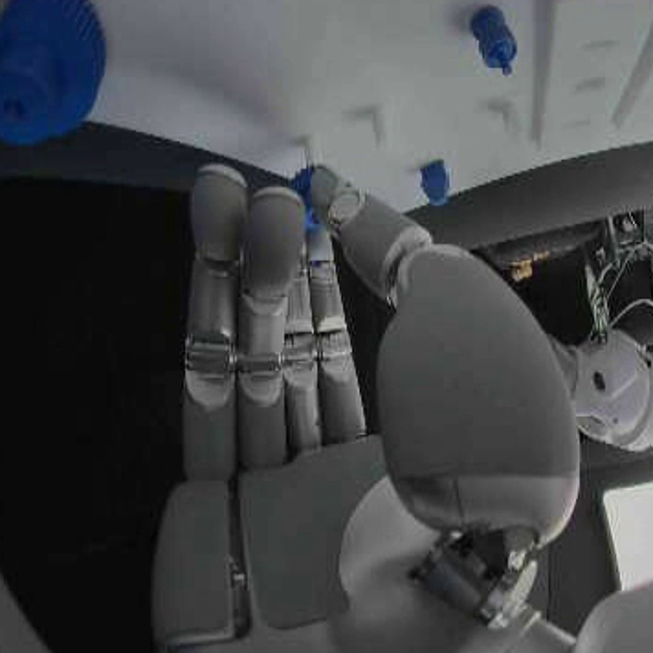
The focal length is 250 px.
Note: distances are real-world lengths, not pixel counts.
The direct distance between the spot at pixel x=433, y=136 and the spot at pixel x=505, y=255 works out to 58.4 inches.
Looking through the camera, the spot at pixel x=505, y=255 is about 47.0 inches away.
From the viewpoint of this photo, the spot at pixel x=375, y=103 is 3.9 inches away.
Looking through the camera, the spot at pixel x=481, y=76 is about 2.9 inches away.
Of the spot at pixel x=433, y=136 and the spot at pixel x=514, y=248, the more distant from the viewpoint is the spot at pixel x=514, y=248.
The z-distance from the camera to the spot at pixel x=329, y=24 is 2.3 inches.
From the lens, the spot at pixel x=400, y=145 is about 5.3 inches away.
